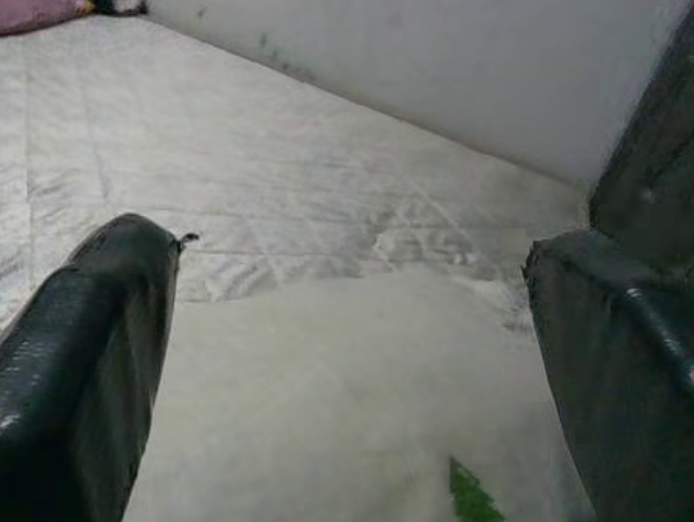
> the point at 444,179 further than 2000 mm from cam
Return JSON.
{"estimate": false}
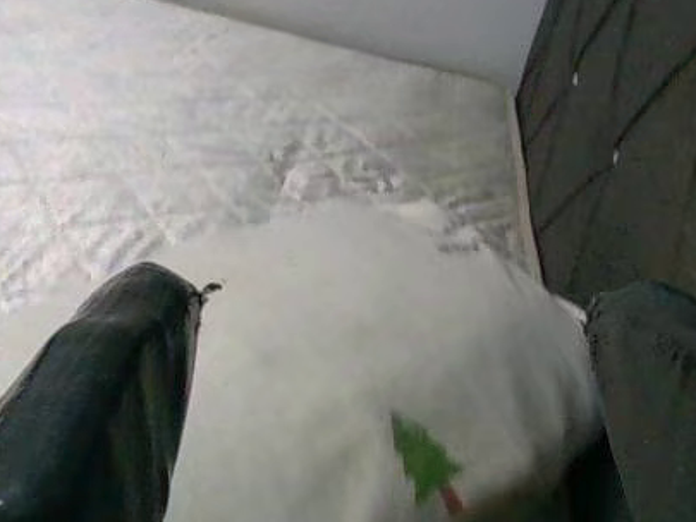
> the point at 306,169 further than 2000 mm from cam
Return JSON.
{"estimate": false}
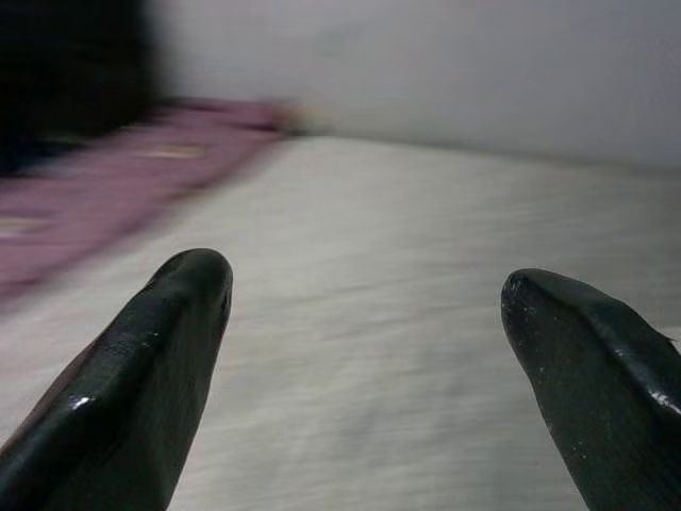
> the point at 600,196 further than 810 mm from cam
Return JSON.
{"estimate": true}
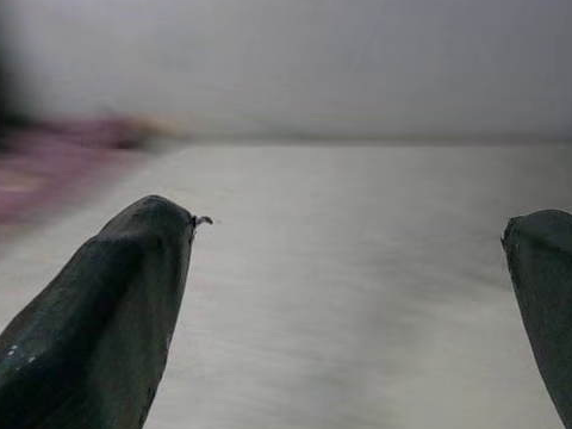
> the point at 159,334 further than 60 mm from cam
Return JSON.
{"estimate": true}
